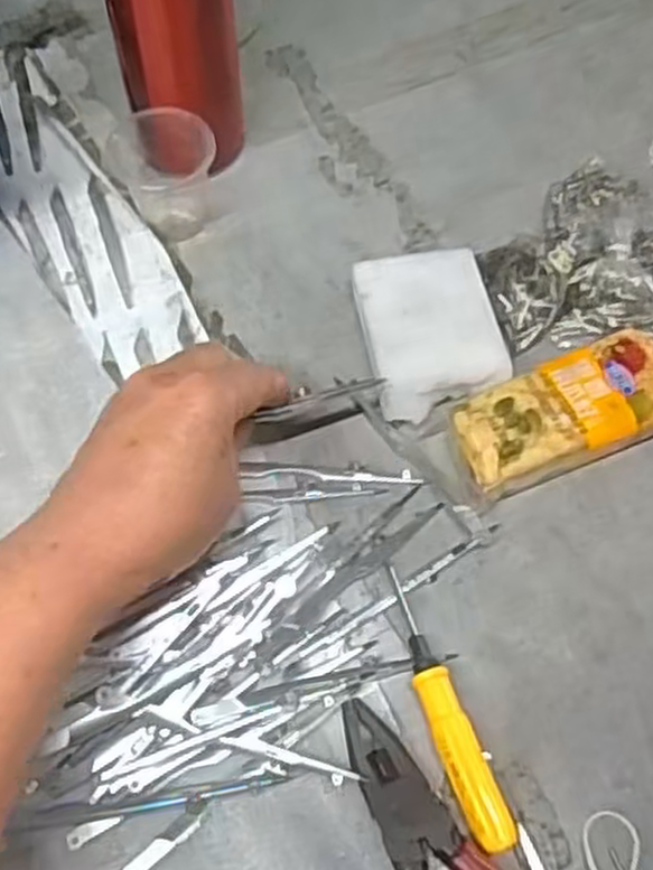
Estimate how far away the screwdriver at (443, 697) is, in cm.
35.4
